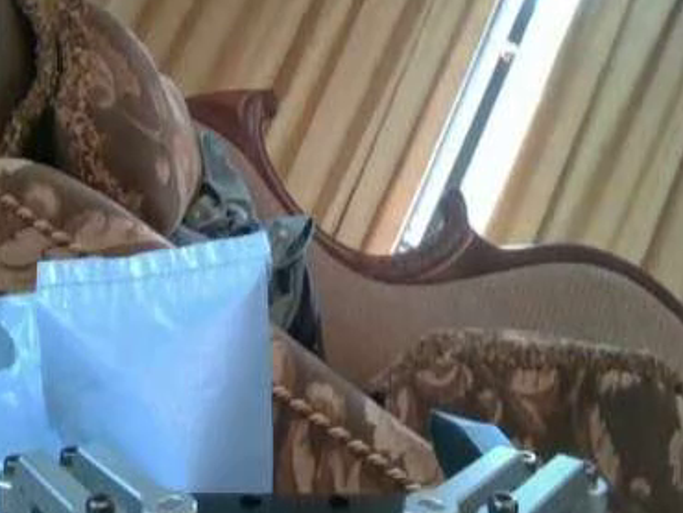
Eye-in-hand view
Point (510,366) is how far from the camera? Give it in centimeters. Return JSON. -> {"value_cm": 140.5}
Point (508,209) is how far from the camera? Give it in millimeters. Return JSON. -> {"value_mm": 2387}
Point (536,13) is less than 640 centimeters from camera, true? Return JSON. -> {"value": true}
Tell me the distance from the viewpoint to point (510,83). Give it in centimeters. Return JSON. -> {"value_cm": 249.3}
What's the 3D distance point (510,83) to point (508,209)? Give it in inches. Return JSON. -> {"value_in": 15.6}
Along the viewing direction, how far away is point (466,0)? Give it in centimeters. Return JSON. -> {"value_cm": 241.2}
